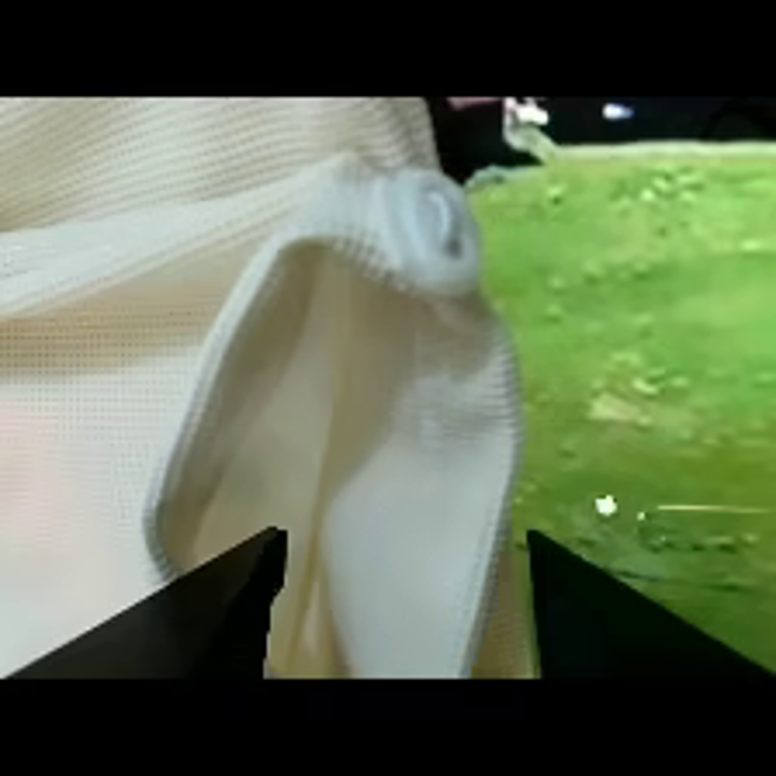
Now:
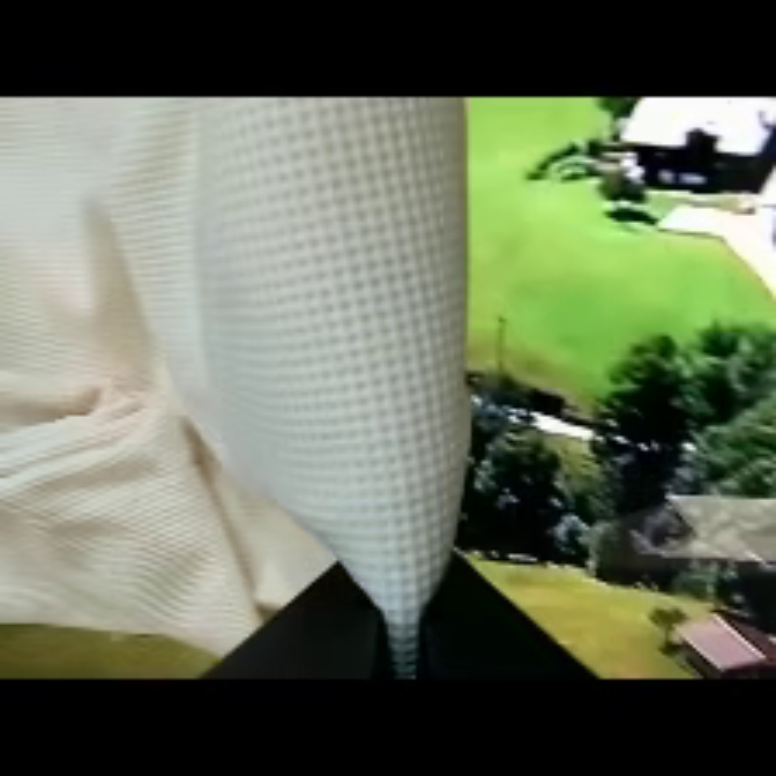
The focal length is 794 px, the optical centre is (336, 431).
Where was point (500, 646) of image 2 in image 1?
on the gripper
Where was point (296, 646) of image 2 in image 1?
on the gripper
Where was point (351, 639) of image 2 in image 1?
on the gripper
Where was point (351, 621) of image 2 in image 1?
on the gripper
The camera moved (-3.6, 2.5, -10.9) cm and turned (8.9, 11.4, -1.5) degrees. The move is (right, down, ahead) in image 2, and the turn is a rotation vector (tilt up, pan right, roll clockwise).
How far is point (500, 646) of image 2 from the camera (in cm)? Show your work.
In image 1: it moves with the camera, so can't triangulate
Depth ~ 11.1 cm
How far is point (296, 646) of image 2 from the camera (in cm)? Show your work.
In image 1: it moves with the camera, so can't triangulate
Depth ~ 11.1 cm
